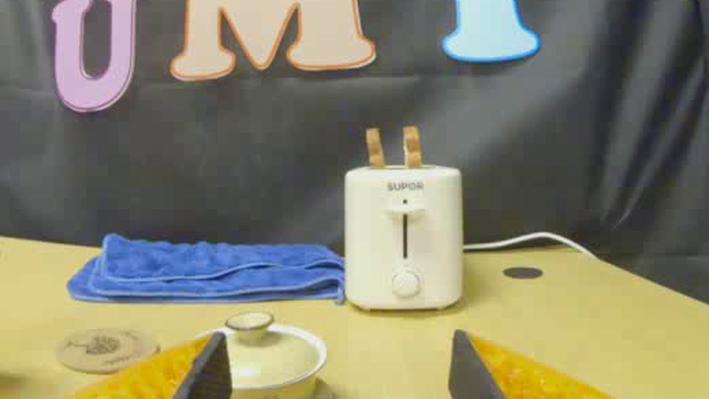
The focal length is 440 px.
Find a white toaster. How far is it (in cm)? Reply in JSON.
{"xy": [399, 200], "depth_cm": 45.8}
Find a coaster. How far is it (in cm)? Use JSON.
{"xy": [96, 350], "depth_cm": 30.8}
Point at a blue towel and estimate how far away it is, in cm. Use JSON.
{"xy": [145, 268], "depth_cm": 50.9}
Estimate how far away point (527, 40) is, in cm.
71.9
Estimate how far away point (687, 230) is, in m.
0.698
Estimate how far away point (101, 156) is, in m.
0.788
